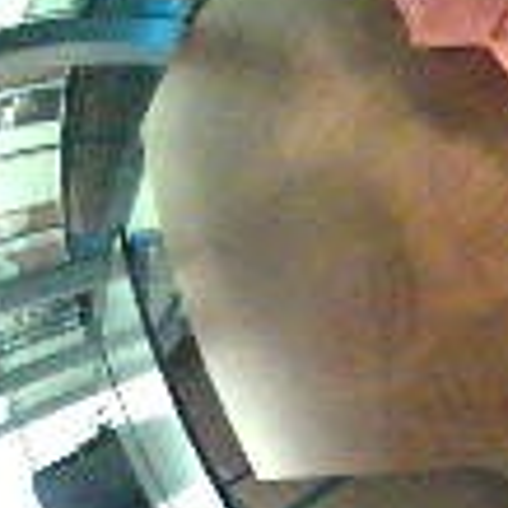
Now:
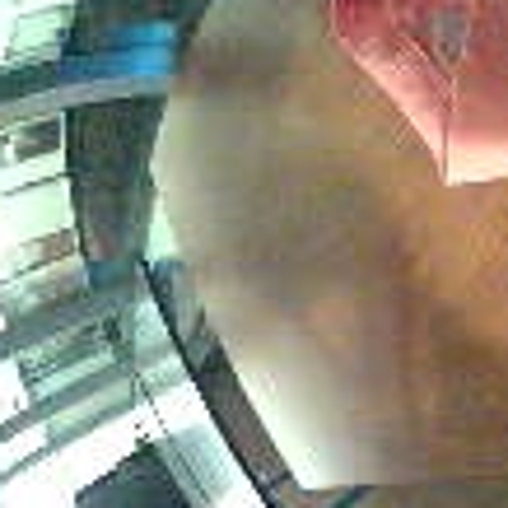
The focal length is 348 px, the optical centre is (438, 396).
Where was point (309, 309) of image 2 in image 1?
[289, 287]
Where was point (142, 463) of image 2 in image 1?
[102, 450]
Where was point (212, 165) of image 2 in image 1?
[206, 133]
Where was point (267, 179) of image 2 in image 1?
[262, 148]
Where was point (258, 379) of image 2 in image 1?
[229, 365]
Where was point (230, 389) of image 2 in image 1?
[198, 377]
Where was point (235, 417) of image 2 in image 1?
[200, 407]
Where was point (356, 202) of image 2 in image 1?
[352, 174]
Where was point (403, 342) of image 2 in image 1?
[385, 325]
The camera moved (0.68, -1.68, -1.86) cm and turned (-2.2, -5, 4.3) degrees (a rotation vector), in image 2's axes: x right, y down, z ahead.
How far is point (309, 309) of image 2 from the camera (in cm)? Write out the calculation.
Match in image 1: (289, 287)
Lens distortion: too large to triangulate
Depth ≈ 31.6 cm
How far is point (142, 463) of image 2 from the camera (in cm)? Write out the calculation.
Match in image 1: (102, 450)
Lens distortion: too large to triangulate
Depth ≈ 331.3 cm
